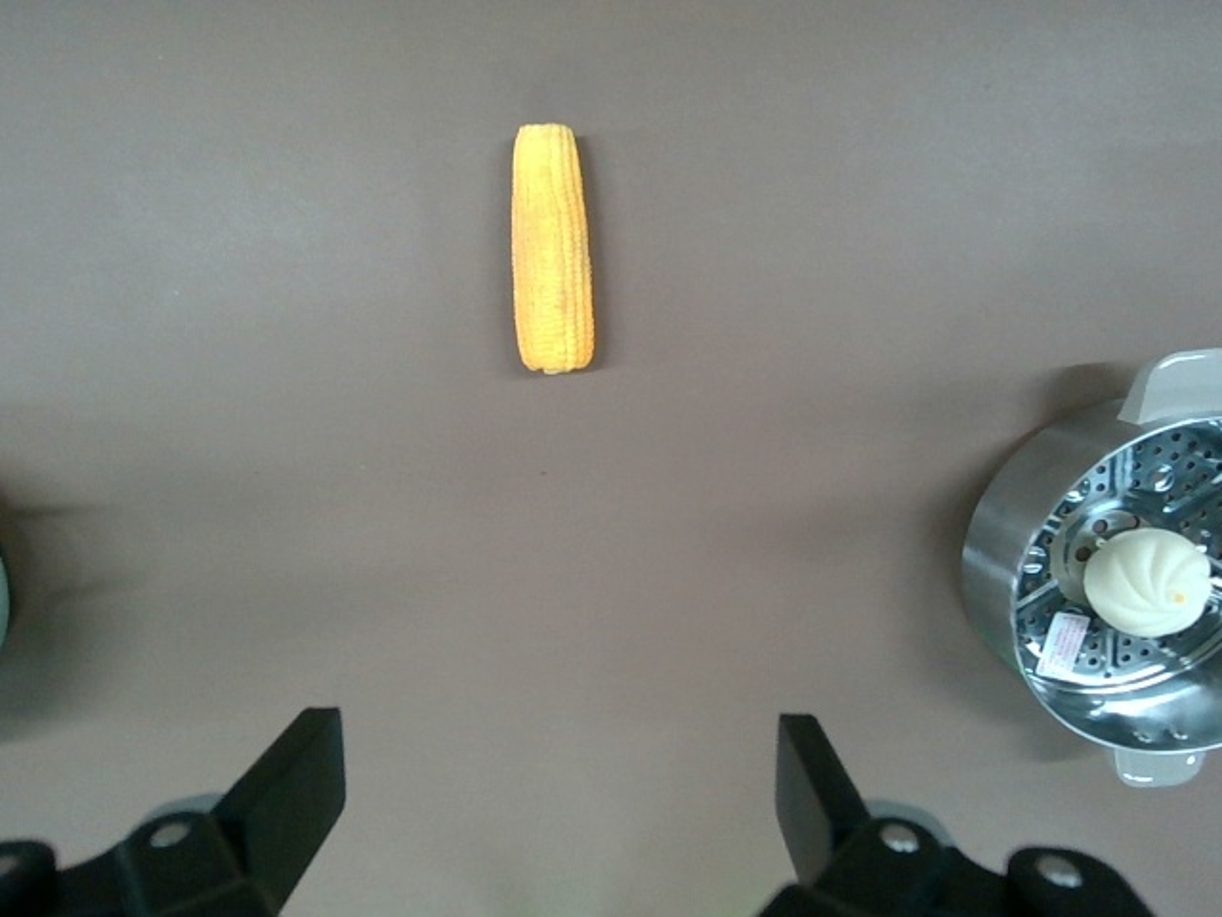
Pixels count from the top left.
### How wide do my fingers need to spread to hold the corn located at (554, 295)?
4.7 cm

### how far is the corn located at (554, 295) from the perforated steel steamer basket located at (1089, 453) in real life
35.4 cm

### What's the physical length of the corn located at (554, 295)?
15.4 cm

